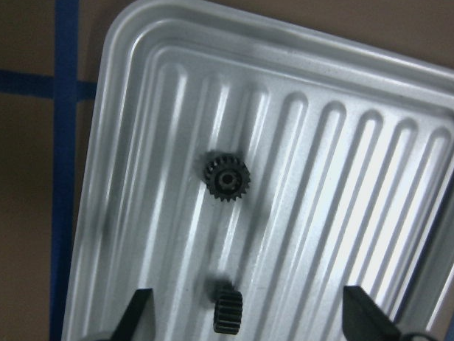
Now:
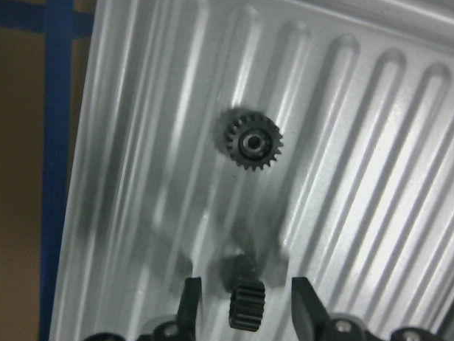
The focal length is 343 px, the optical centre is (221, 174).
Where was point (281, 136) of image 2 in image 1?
[249, 173]
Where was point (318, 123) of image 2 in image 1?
[279, 160]
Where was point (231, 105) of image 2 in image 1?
[208, 149]
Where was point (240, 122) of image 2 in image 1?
[215, 164]
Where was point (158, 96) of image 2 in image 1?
[148, 144]
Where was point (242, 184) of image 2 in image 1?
[220, 211]
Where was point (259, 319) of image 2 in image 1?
[238, 323]
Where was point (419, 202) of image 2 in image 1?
[366, 220]
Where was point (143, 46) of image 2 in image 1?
[135, 106]
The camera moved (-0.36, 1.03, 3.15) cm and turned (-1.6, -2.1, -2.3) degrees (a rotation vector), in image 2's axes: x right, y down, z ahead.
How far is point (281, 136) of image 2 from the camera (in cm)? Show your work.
In image 1: (249, 173)
Lens distortion: small
Corrected for the turn = (249, 173) rotated by (1.6, 2.1, 2.3) degrees = (262, 165)
Shift in y = 165 - 136 = 29 px
Pixels from centre = 165 - 174 = -9 px
Depth = (focal length * move down - pixels from centre * move ahead) / shift = (343 * 1.03 - (-9) * 3.15) / 29 = (353.29 - (-28.35)) / 29 = 381.64 / 29 = 13.2 cm
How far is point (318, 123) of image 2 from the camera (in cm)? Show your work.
In image 1: (279, 160)
Lens distortion: small
Corrected for the turn = (279, 160) rotated by (1.6, 2.1, 2.3) degrees = (293, 153)
Shift in y = 153 - 123 = 30 px
Pixels from centre = 153 - 174 = -21 px
Depth = (focal length * move down - pixels from centre * move ahead) / shift = (343 * 1.03 - (-21) * 3.15) / 30 = (353.29 - (-66.15)) / 30 = 419.44 / 30 = 14.0 cm
